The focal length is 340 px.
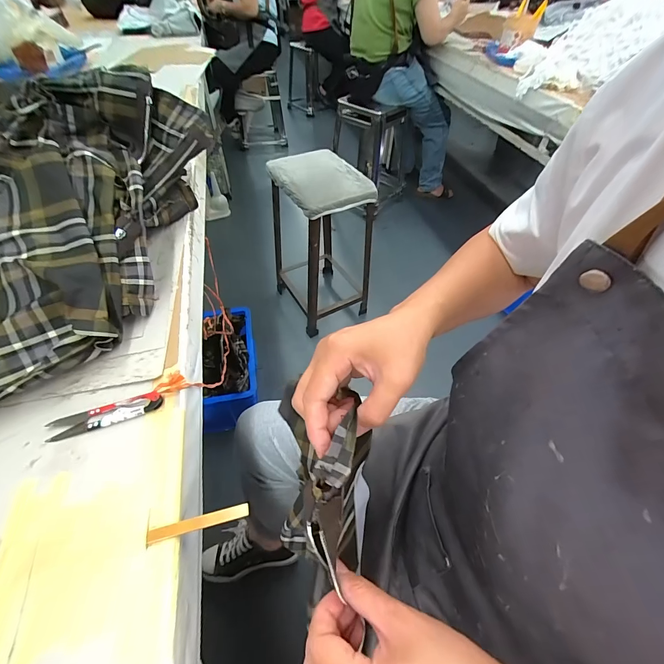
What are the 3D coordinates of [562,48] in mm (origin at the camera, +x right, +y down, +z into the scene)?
(738, -908, 1088)

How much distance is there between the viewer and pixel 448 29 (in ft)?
4.835

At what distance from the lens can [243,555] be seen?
0.808m

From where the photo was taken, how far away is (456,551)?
324 mm

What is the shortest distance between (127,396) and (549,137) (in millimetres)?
1311

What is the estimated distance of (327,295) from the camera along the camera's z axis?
150.6 centimetres

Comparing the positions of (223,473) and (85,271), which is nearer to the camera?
(85,271)

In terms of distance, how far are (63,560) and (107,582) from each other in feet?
0.131

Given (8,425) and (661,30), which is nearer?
(8,425)

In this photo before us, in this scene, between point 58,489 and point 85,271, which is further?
point 85,271

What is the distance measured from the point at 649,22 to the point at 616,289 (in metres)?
1.450

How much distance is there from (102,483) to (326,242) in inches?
49.12

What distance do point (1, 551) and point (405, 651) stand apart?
0.309 m

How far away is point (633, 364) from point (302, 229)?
1.254 m

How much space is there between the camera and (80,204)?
1.290 feet

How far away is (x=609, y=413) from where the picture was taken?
0.185m

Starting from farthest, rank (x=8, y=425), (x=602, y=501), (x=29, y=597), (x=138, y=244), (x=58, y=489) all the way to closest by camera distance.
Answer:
1. (x=138, y=244)
2. (x=8, y=425)
3. (x=58, y=489)
4. (x=29, y=597)
5. (x=602, y=501)

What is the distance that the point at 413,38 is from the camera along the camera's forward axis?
1437 mm

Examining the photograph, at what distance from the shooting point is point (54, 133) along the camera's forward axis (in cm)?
42.6

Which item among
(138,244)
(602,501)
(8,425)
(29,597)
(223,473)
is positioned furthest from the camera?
(223,473)

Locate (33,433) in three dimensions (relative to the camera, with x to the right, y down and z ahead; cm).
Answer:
(-28.6, 9.7, 32.6)

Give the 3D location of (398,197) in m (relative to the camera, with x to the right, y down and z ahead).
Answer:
(0.352, -0.711, 1.795)

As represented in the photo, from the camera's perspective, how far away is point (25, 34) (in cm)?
95.5
